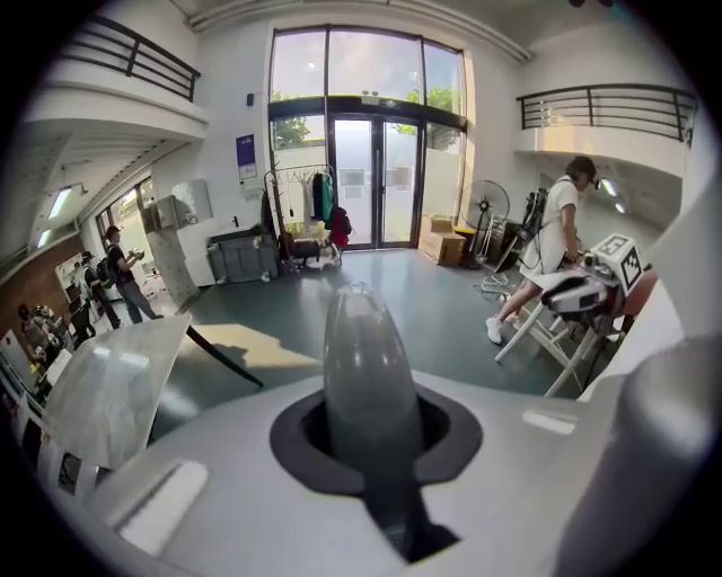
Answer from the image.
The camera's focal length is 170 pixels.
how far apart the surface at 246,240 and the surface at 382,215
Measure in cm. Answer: ~218.9 cm
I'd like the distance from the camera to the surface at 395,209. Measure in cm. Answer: ~281.4 cm
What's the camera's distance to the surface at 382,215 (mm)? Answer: ~2824 mm
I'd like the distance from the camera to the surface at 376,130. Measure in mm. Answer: ~2097 mm
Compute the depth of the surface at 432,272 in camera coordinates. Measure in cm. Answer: ~238.0 cm
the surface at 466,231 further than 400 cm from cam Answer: nope
